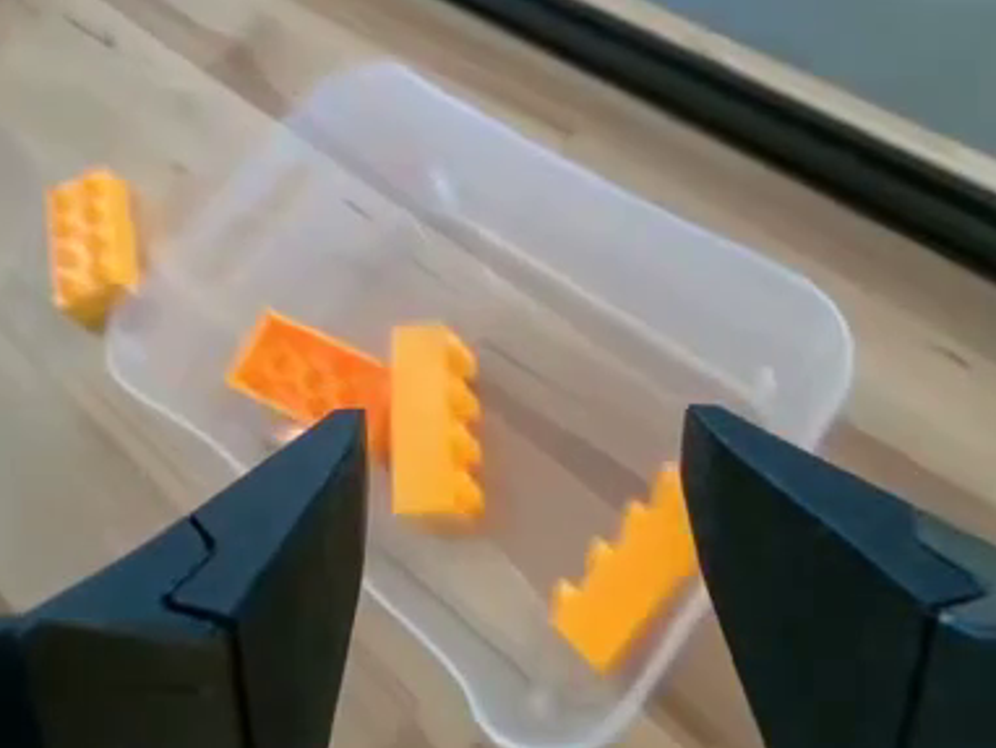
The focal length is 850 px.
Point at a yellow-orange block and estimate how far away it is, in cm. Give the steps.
Location: (637, 569)
Edges: (603, 541), (668, 597)
Span in the image = sqrt((668 - 603)^2 + (597 - 541)^2) = 86 px
Physical span: about 2.4 cm
Distance = focal length * physical span / span in the image = 850 * 2.4 / 86 = 23.7 cm
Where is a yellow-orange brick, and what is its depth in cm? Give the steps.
Location: (87, 204)
Edges: (88, 173), (99, 326)
Span in the image = sqrt((99 - 88)^2 + (326 - 173)^2) = 153 px
Physical span: about 7.2 cm
Distance = focal length * physical span / span in the image = 850 * 7.2 / 153 = 40.0 cm
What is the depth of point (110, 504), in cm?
33.6
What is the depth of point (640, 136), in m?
0.348
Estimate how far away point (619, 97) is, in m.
0.359
